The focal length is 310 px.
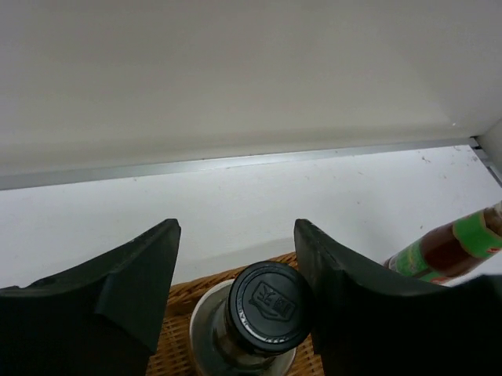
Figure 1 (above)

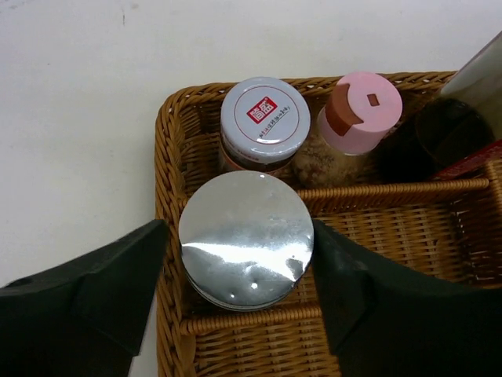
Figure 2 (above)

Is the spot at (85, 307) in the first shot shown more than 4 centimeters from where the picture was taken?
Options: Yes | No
Yes
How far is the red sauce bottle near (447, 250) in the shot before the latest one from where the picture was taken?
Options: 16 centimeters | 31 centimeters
31 centimeters
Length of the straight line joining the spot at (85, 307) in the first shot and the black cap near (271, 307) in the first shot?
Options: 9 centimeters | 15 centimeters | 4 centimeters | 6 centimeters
6 centimeters
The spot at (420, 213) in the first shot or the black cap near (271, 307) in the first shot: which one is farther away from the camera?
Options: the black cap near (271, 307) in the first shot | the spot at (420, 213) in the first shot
the spot at (420, 213) in the first shot
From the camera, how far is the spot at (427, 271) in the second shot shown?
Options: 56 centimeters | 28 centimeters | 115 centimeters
28 centimeters
